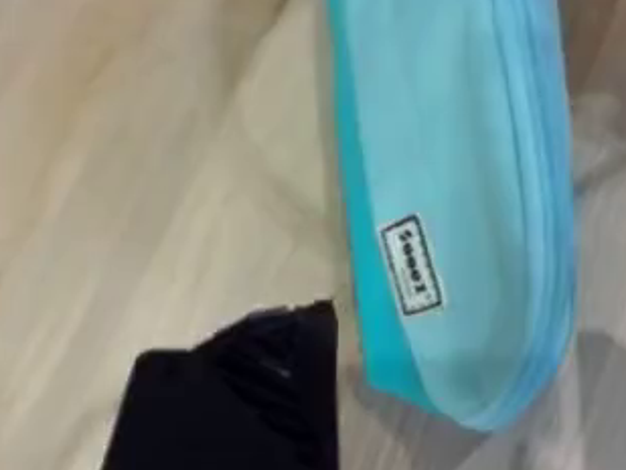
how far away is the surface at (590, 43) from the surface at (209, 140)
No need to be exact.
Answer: Around 17 cm.
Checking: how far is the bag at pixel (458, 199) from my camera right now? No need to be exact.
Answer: Approximately 22 cm.
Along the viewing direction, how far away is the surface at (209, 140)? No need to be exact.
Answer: Roughly 32 cm.
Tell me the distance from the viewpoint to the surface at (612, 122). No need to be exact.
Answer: I'd estimate 31 cm.
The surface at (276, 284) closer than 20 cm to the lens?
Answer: no
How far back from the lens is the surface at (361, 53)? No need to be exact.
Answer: About 27 cm.
